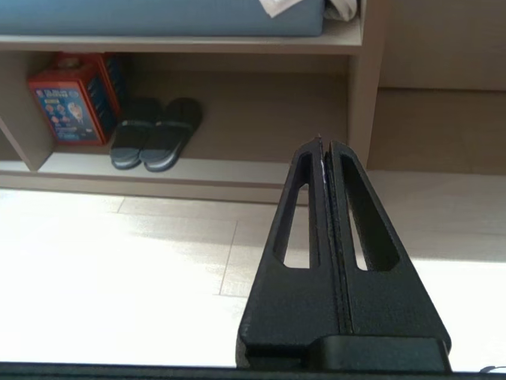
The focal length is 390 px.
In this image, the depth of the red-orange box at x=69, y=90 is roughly 93.9cm.
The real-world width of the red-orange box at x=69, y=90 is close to 16.2cm.
